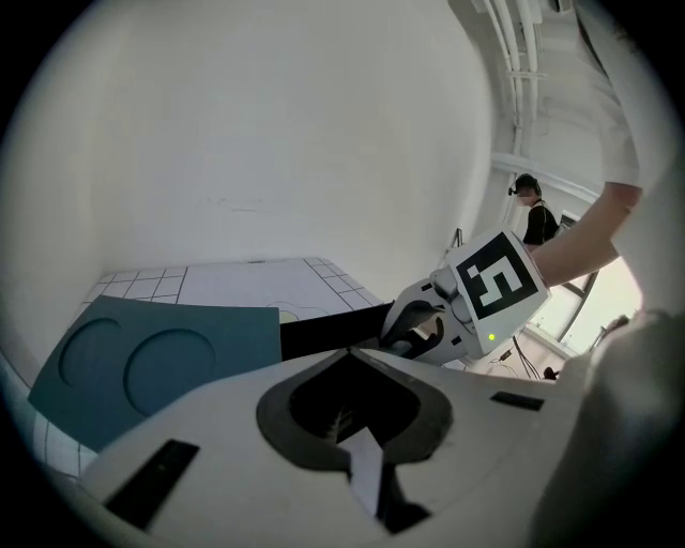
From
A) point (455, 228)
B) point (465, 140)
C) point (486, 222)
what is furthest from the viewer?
point (486, 222)

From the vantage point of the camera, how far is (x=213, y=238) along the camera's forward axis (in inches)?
12.16

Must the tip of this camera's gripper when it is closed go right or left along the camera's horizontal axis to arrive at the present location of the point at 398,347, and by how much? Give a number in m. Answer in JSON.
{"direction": "right", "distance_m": 0.066}

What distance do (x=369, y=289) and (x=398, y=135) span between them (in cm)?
67.3

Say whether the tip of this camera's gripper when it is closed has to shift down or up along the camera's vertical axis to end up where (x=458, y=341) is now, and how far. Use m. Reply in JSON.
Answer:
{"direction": "down", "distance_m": 0.019}

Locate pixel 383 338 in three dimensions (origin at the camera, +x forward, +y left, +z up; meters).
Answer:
(0.211, -0.055, -0.093)

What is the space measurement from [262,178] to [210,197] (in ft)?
0.41

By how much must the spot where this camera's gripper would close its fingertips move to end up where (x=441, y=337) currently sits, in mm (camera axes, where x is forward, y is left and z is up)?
(43, -97, -18)

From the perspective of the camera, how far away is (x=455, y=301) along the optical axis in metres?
0.14

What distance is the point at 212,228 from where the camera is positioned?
11.77 inches

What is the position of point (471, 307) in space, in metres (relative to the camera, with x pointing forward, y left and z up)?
(0.114, -0.108, -0.031)

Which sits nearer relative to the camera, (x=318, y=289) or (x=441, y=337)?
(x=441, y=337)

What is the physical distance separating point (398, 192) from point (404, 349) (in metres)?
0.61

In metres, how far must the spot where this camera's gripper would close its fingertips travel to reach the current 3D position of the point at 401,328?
0.13

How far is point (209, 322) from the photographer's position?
11.9cm

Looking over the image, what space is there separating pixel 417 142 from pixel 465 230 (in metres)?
1.38

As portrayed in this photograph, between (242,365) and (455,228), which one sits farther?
(455,228)

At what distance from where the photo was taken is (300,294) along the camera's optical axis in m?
0.31

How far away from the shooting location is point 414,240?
857 mm

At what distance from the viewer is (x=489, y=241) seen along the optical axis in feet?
0.36

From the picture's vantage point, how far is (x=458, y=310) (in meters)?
0.14

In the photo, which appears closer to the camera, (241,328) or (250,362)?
(250,362)

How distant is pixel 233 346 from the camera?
0.359 ft

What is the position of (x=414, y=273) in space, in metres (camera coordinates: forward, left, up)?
(1.058, -0.486, -0.012)

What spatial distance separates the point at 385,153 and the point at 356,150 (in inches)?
5.28

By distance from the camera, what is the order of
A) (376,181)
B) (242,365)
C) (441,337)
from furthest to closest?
(376,181) → (441,337) → (242,365)

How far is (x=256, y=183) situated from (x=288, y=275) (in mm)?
228
